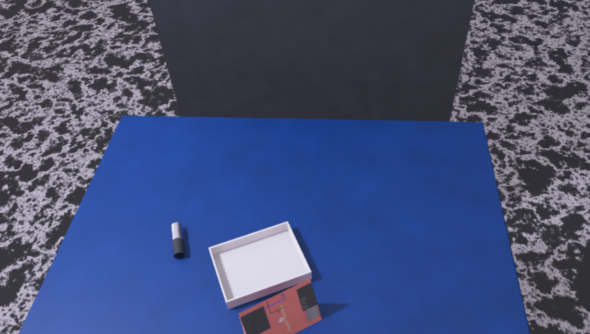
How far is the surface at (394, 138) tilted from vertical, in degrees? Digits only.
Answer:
90
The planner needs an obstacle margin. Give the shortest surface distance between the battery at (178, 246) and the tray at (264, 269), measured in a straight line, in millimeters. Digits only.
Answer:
32
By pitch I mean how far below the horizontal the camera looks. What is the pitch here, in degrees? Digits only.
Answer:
46
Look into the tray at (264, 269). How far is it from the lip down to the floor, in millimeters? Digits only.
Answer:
14
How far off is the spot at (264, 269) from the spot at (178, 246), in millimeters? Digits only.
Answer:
115
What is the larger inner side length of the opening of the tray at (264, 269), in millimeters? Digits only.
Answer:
104
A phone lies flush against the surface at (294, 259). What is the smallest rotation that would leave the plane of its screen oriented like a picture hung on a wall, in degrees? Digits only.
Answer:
90
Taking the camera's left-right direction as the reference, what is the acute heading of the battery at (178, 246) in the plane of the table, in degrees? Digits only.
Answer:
77
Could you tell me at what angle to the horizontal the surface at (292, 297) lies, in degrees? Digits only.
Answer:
66
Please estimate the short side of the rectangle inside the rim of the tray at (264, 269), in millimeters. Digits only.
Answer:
80
